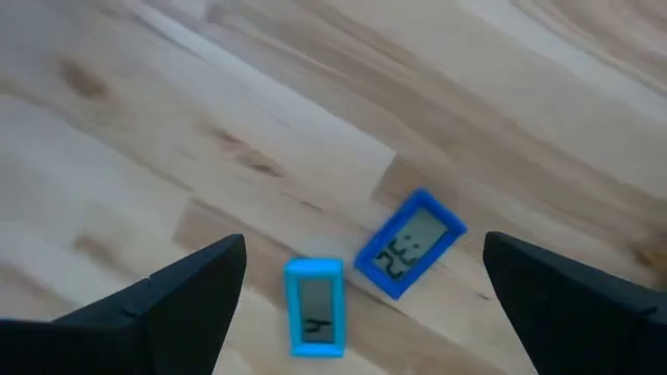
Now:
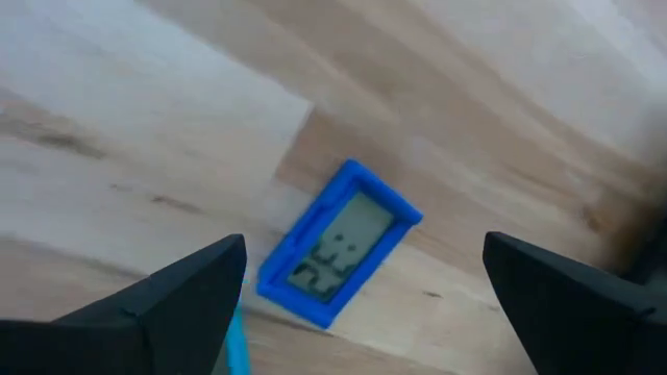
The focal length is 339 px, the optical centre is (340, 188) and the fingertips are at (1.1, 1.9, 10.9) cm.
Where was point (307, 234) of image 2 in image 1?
[387, 233]
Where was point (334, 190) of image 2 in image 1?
[405, 206]
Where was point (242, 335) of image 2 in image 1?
[342, 296]
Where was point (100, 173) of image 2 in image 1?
[278, 186]
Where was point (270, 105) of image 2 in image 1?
[370, 153]
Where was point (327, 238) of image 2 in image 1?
[400, 237]
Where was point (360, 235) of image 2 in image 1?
[422, 238]
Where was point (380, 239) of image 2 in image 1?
[436, 242]
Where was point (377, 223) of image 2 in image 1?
[435, 231]
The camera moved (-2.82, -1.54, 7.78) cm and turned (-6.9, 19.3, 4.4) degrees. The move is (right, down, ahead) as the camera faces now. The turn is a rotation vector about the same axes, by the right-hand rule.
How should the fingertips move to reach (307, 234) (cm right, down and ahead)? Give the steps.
Match in image 1: (387, 233)
Lens distortion: small
Without the rotation = (387, 233) rotated by (6.9, -19.3, -4.4) degrees = (273, 192)
Shift in y = 192 - 234 = -42 px
Pixels from centre = 192 - 188 = 4 px
Depth = (focal length * move down - pixels from centre * move ahead) / shift = (339 * (-1.54) - 4 * 7.78) / (-42) = (-522.06 - 31.12) / (-42) = -553.18 / (-42) = 13.2 cm
Right of the camera = (x - centre x) * depth / focal length = (307 - 340) * 13.2 / 339 = -1.3 cm
Down from the camera = (y - centre y) * depth / focal length = (234 - 188) * 13.2 / 339 = 1.8 cm
From the fingertips = (right, down, depth) - fingertips = (-1.3, 1.8, 13.2) - (1.1, 1.9, 10.9) = (-2.4, -0.1, 2.3) cm
Between the fingers? no
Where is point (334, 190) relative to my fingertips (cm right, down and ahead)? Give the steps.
Match in image 1: (405, 206)
Lens distortion: small
Without the rotation = (405, 206) rotated by (6.9, -19.3, -4.4) degrees = (289, 164)
Shift in x = 289 - 334 = -45 px
Pixels from centre = 289 - 340 = -51 px
Depth = (focal length * move right - pixels from centre * move ahead) / shift = (339 * (-2.82) - (-51) * 7.78) / (-45) = (-955.98 - (-396.78)) / (-45) = -559.2 / (-45) = 12.4 cm
Right of the camera = (x - centre x) * depth / focal length = (334 - 340) * 12.4 / 339 = -0.2 cm
Down from the camera = (y - centre y) * depth / focal length = (190 - 188) * 12.4 / 339 = 0.1 cm
From the fingertips = (right, down, depth) - fingertips = (-0.2, 0.1, 12.4) - (1.1, 1.9, 10.9) = (-1.3, -1.8, 1.5) cm
Between the fingers? no
